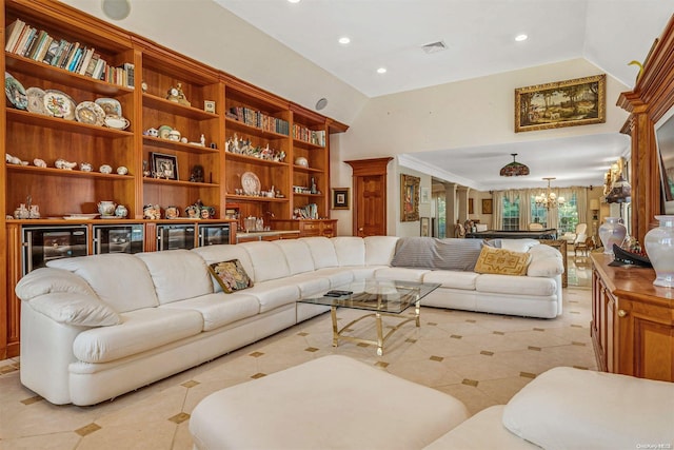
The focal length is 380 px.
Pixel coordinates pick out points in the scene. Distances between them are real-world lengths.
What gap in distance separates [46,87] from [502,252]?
5.21 meters

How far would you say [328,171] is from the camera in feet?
24.1

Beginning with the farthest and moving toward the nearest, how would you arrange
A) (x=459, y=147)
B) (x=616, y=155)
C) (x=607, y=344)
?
1. (x=616, y=155)
2. (x=459, y=147)
3. (x=607, y=344)

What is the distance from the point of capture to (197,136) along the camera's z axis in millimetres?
5145

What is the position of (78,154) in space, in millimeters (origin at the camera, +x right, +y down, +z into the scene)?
(-2633, -719, 3916)

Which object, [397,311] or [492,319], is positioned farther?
[492,319]

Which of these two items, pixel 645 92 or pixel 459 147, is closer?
pixel 645 92

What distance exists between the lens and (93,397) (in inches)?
89.8

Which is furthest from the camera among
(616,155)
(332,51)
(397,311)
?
(616,155)

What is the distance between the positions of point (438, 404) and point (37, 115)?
12.7ft

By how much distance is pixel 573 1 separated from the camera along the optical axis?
3912mm

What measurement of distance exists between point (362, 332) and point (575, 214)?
13.5m

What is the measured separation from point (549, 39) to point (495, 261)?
2.87 metres

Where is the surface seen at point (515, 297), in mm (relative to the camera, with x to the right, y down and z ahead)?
(2009, 818, 4328)

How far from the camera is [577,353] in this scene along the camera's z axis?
321 cm

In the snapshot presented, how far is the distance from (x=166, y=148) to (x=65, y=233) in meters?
1.69

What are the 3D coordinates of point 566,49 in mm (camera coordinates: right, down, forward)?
(3055, -2346, 5129)

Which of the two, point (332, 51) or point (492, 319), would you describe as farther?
point (332, 51)

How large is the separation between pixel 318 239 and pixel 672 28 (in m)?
4.18

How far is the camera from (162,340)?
2.63m

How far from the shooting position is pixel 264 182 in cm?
646

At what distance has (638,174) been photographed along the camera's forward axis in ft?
11.4

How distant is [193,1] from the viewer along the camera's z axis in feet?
12.6
